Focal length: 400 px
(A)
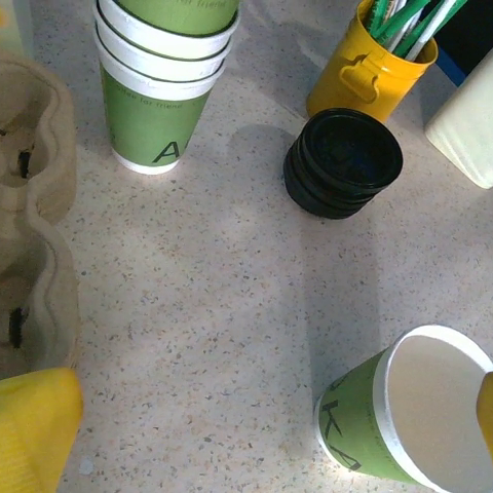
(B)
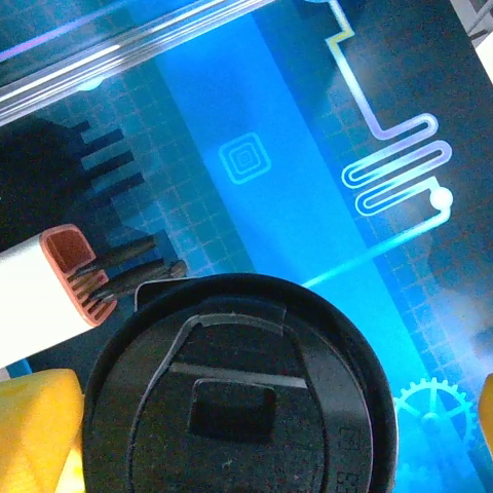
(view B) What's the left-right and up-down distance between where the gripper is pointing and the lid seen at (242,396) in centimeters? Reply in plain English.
About 0.9 cm to the left and 0.4 cm down.
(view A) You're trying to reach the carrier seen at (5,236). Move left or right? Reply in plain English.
Left, no doubt.
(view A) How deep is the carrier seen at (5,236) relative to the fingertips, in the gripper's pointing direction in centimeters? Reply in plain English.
The carrier seen at (5,236) is 11.3 cm ahead.
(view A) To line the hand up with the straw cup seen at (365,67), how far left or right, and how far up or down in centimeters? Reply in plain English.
Shift it 8.0 cm to the right and 5.2 cm up.
